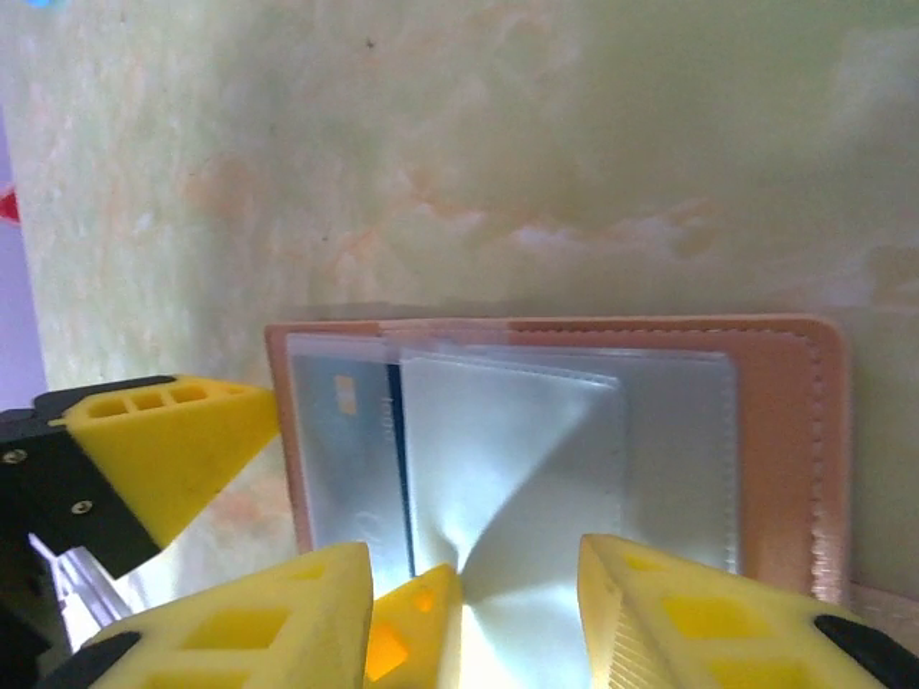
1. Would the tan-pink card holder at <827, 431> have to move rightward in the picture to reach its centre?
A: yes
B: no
B
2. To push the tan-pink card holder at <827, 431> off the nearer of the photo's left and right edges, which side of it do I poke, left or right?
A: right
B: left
B
